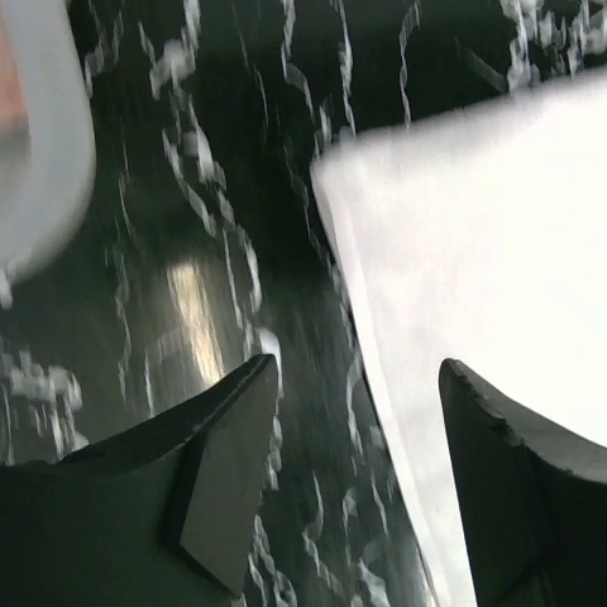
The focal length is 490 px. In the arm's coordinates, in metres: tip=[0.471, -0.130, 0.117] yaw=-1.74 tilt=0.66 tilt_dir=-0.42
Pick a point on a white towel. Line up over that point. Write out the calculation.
White towel: at (558, 237)
Spot straight below the gripper: (322, 302)
Error right in the image ≈ 0.123 m
Error up in the image ≈ 0.032 m
Image right, in the arm's axes = (cos(yaw), sin(yaw)) = (cos(-1.74), sin(-1.74)) = (-0.168, -0.986)
Image up, in the arm's axes = (-sin(yaw), cos(yaw)) = (0.986, -0.168)
Move = error right × image right + error up × image up = 0.123 × (-0.168, -0.986) + 0.032 × (0.986, -0.168) = (0.011, -0.127) m
Target = tip + move = (0.471, -0.130) + (0.011, -0.127) = (0.482, -0.257) m
Length of the move = √(0.011² + (-0.127)²) = 0.127 m
Lined up already (within 0.02 m)? 0.127 ≥ 0.02, so no
